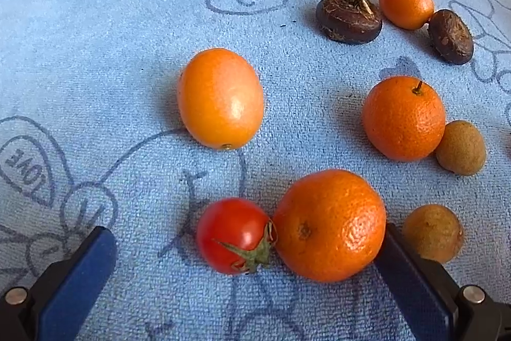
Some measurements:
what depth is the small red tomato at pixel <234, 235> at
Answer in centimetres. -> About 10 centimetres from the camera.
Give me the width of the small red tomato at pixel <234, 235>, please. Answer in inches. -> Roughly 1 inch.
